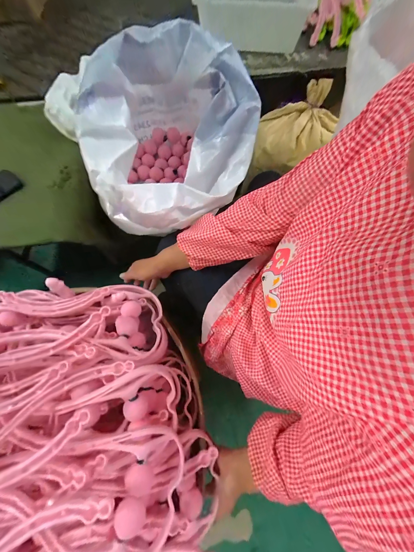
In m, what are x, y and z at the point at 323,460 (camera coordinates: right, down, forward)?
(0.123, 0.194, 0.215)

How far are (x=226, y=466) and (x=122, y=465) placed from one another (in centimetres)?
20.3

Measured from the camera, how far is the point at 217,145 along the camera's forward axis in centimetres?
42.3

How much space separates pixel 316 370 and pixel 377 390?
0.052m

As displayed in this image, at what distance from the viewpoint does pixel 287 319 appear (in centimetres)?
24.5

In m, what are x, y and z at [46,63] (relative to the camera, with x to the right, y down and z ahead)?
(-0.574, -0.763, 0.731)

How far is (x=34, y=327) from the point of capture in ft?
1.487

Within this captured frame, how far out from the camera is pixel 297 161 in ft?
2.329

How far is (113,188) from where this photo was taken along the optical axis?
1.105 ft

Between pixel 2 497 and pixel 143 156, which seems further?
pixel 143 156

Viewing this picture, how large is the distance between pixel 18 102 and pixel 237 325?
3.197 feet

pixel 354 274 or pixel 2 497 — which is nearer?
pixel 354 274

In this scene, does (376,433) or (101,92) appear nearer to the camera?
(376,433)

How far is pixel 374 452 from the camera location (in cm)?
14.0

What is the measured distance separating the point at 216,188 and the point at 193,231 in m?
0.113

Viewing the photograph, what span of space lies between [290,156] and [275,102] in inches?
7.59

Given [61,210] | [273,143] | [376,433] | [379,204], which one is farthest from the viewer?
[273,143]

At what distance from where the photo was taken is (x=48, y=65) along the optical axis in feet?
2.435

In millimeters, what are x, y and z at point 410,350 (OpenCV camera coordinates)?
(120, 44, 120)

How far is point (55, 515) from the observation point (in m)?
0.248

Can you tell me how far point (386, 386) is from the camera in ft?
0.431

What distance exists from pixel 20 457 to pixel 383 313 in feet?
1.677

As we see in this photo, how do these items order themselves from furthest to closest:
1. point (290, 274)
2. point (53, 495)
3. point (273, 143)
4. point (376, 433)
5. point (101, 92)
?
point (273, 143), point (101, 92), point (53, 495), point (290, 274), point (376, 433)
